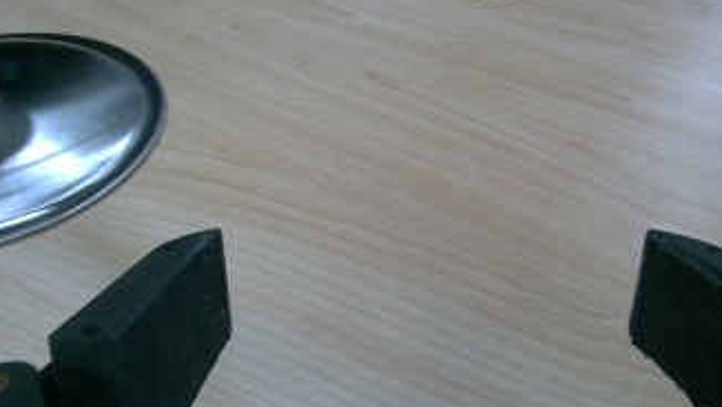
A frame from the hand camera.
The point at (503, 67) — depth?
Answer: 28 centimeters
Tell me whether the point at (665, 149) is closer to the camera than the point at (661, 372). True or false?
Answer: False
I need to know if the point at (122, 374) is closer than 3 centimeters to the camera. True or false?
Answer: False
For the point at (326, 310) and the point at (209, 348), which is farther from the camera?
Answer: The point at (326, 310)
